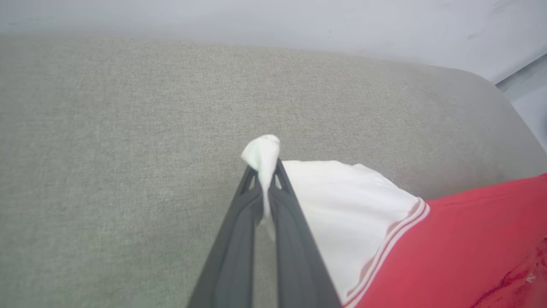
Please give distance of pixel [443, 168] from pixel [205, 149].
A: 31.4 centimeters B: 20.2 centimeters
A: 31.4 centimeters
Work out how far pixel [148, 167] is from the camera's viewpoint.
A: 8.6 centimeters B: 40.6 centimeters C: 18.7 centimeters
C: 18.7 centimeters
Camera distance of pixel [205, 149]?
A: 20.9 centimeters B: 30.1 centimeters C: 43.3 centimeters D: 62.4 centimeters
A: 20.9 centimeters
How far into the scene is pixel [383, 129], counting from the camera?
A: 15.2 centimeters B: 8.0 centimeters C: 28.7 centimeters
C: 28.7 centimeters
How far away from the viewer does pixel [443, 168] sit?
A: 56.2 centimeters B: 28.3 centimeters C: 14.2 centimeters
B: 28.3 centimeters
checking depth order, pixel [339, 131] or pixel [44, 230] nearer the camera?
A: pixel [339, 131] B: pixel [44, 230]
B: pixel [44, 230]
